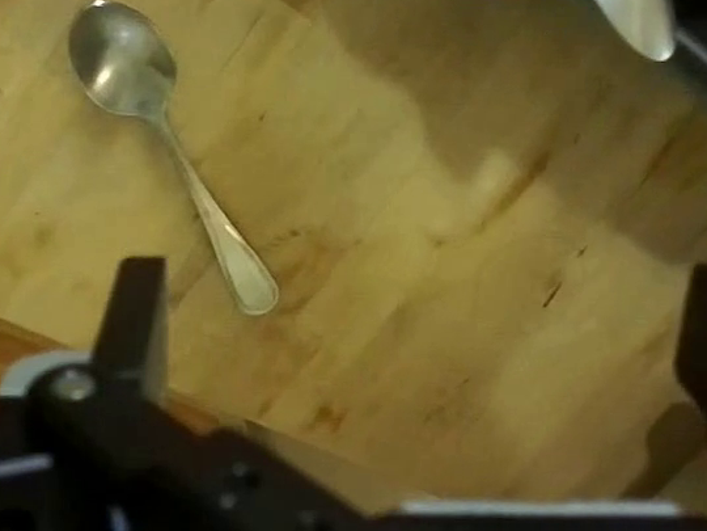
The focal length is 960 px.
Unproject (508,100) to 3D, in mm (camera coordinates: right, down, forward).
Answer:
(76, -83, 487)

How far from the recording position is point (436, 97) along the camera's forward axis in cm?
47.2

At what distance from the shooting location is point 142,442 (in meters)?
0.100

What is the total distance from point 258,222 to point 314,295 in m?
0.059

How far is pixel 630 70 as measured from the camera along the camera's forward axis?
50.2 cm

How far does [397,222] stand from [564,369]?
0.170m

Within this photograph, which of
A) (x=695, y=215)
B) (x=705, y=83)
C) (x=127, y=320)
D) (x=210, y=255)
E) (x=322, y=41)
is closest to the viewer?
(x=127, y=320)

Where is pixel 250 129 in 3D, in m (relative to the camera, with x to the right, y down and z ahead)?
(-0.049, -0.064, 0.447)

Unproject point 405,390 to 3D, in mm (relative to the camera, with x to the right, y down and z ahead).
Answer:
(29, 72, 574)

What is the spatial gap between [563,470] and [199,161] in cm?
34.8

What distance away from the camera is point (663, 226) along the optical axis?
57.0 cm

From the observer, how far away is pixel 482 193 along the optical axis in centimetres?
51.4

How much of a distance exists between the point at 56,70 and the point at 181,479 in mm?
345

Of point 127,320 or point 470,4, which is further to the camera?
point 470,4

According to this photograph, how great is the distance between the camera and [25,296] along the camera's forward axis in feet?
1.491

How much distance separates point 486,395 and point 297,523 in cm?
52.1

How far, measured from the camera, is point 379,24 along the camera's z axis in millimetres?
441

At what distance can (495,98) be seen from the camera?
48.5cm

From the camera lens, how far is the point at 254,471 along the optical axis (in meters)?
0.093

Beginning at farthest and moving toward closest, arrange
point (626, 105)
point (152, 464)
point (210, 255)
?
1. point (626, 105)
2. point (210, 255)
3. point (152, 464)

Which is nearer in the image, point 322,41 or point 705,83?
point 705,83

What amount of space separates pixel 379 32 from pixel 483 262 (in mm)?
156

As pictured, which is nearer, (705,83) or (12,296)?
(705,83)
